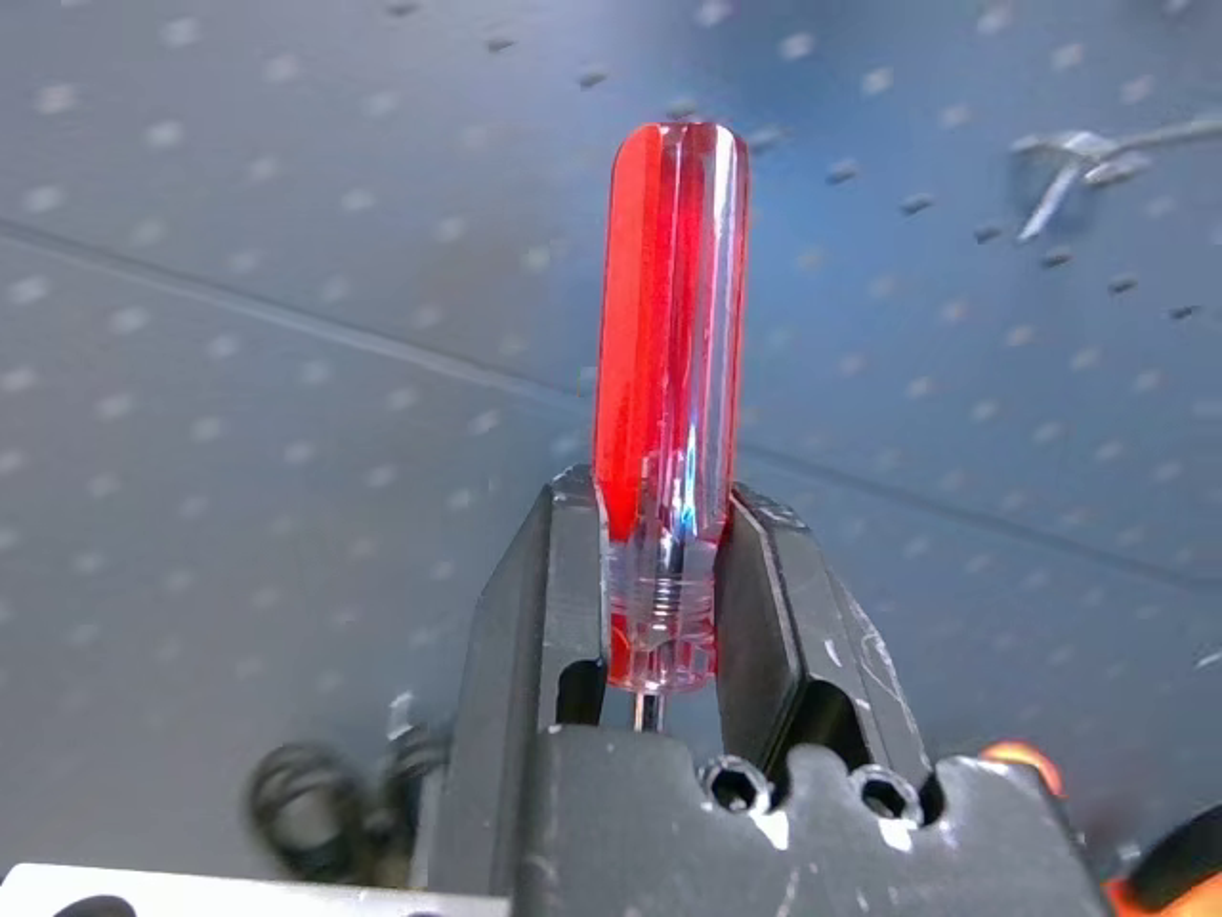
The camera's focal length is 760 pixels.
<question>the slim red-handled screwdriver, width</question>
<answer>about 0.9 in</answer>
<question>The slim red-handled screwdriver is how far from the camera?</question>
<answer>about 4.5 in</answer>
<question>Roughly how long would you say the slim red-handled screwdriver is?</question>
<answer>about 3.5 in</answer>
